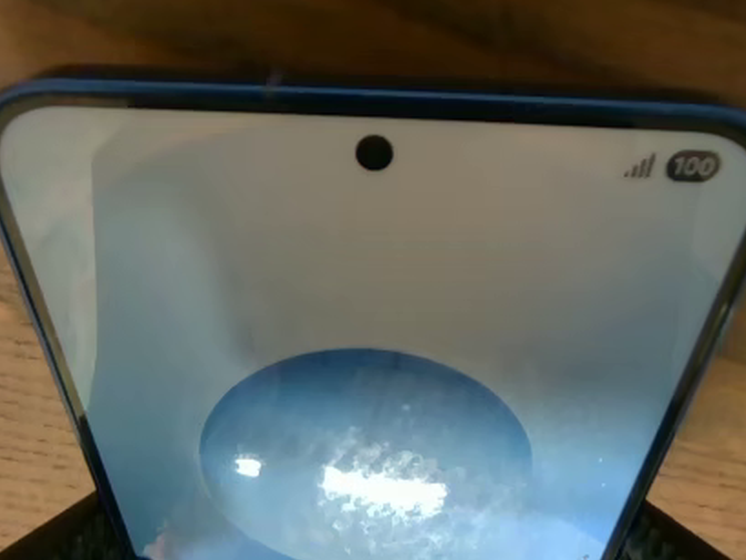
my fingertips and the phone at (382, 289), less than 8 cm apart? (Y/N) Y
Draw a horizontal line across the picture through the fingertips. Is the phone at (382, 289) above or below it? above
